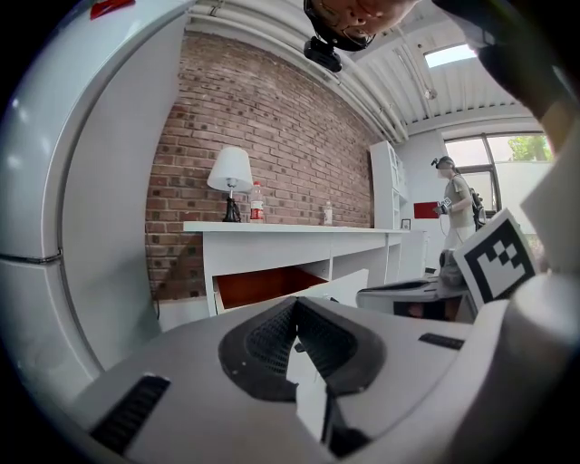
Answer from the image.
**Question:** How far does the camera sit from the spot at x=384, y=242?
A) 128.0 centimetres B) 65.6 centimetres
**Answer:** B

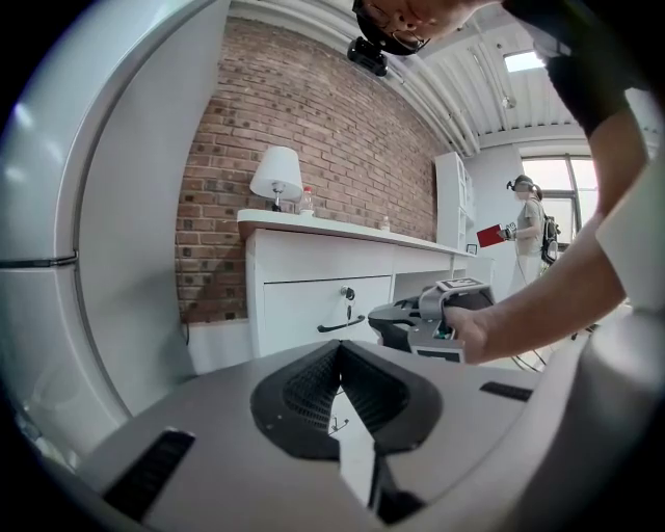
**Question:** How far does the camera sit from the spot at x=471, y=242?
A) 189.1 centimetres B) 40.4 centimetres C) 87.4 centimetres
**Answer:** A

